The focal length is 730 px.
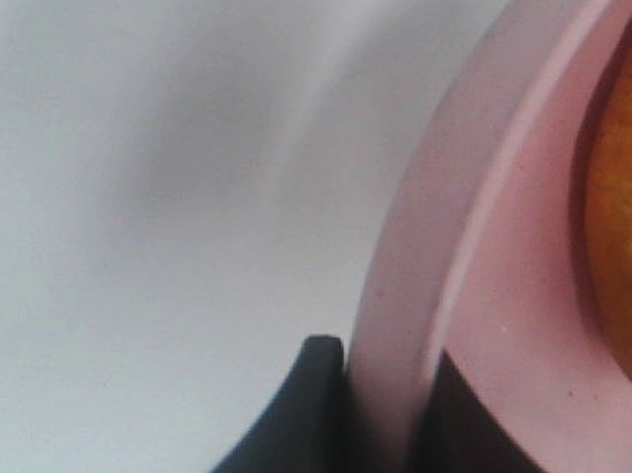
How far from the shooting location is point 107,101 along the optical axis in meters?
0.192

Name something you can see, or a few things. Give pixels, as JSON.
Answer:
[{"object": "pink plate", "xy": [485, 255]}]

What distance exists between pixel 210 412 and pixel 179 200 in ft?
0.215

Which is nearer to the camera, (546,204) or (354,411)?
(354,411)

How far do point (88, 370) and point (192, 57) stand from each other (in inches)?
3.52

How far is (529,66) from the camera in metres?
0.087

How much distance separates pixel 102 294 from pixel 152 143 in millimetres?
43

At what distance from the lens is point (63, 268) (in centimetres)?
19.6

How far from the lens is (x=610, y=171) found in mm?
125

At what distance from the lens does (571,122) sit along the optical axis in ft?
0.424

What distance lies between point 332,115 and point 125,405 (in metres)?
0.103

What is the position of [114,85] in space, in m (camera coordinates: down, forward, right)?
(-0.039, 0.192, -0.052)

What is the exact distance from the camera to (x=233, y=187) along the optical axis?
0.700 ft

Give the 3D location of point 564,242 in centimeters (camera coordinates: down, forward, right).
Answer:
(0.1, 13.8, 4.8)

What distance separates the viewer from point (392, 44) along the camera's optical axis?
22.8cm

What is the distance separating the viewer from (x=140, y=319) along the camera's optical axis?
209 millimetres

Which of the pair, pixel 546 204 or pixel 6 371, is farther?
pixel 6 371

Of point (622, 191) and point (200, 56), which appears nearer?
point (622, 191)
